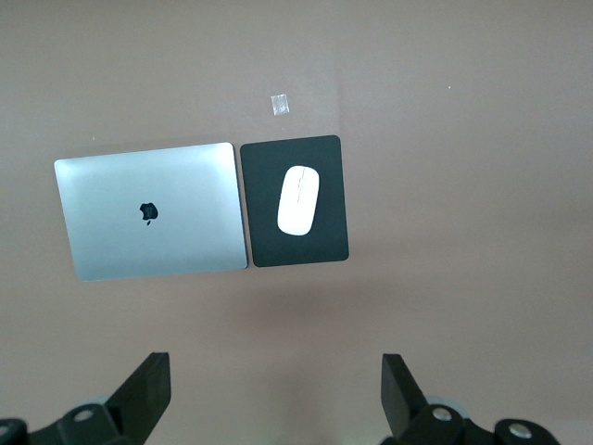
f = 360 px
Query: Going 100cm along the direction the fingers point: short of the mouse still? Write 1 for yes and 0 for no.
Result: 0
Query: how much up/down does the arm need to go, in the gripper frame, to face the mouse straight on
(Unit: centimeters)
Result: 6cm up
